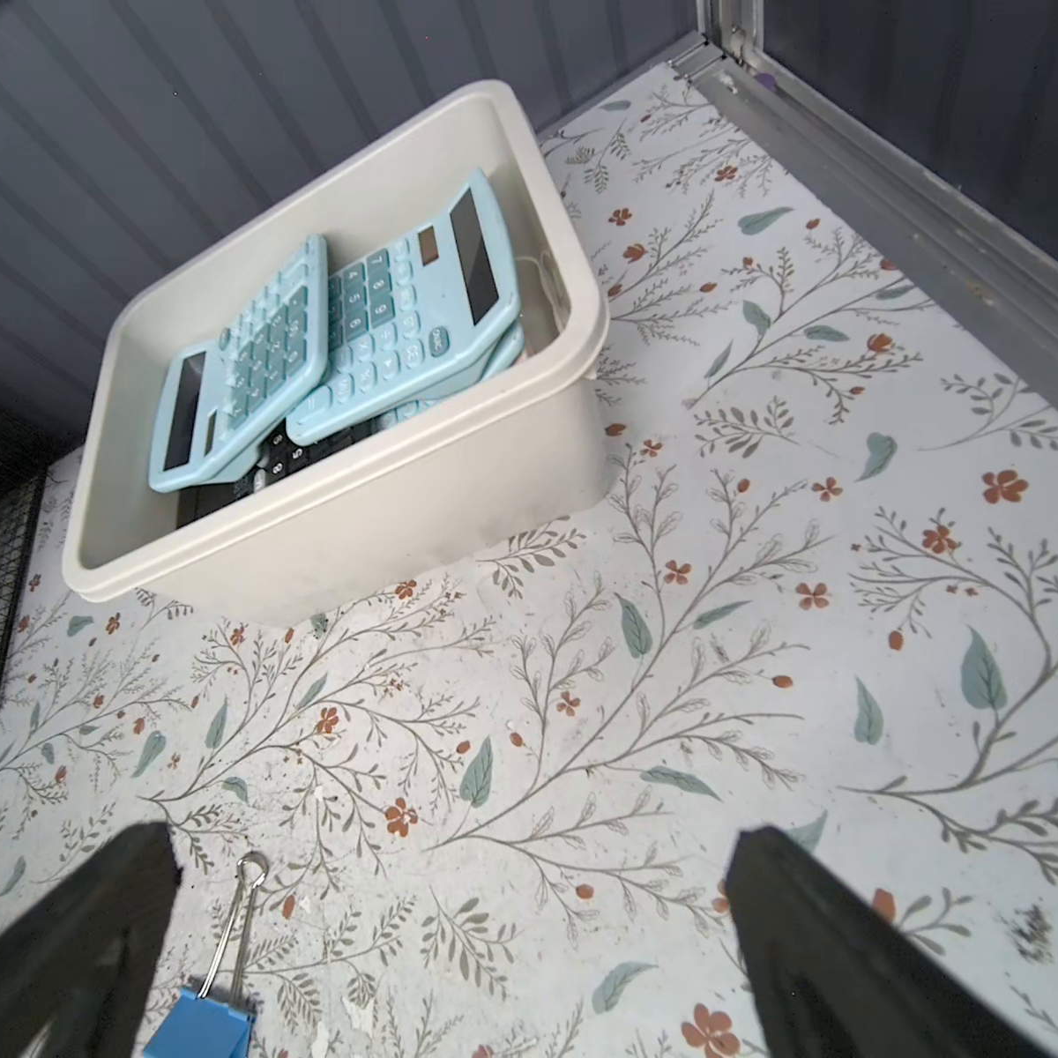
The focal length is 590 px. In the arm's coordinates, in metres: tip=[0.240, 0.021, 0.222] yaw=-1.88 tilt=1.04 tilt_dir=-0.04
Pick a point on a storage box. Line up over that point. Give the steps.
Storage box: pixel (496, 460)
Spot straight below the gripper: (658, 876)
Gap right in the image ≈ -0.034 m
Gap up in the image ≈ 0.157 m
Image right, in the arm's axes = (cos(yaw), sin(yaw)) = (cos(-1.88), sin(-1.88)) = (-0.304, -0.953)
Image up, in the arm's axes = (-sin(yaw), cos(yaw)) = (0.953, -0.304)
Move = gap right × image right + gap up × image up = -0.034 × (-0.304, -0.953) + 0.157 × (0.953, -0.304) = (0.160, -0.015) m
Target = tip + move = (0.240, 0.021) + (0.160, -0.015) = (0.400, 0.006) m
Distance to move = √(0.160² + (-0.015)²) = 0.161 m
Lined up before moving (within 0.02 m)? 0.161 ≥ 0.02, so no
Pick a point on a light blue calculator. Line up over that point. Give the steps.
Light blue calculator: pixel (426, 299)
Spot straight below the gripper: (658, 876)
Gap right in the image ≈ -0.067 m
Gap up in the image ≈ 0.256 m
Image right, in the arm's axes = (cos(yaw), sin(yaw)) = (cos(-1.88), sin(-1.88)) = (-0.304, -0.953)
Image up, in the arm's axes = (-sin(yaw), cos(yaw)) = (0.953, -0.304)
Move = gap right × image right + gap up × image up = -0.067 × (-0.304, -0.953) + 0.256 × (0.953, -0.304) = (0.264, -0.014) m
Target = tip + move = (0.240, 0.021) + (0.264, -0.014) = (0.504, 0.007) m
Distance to move = √(0.264² + (-0.014)²) = 0.264 m
Lined up before moving (within 0.02 m)? 0.264 ≥ 0.02, so no
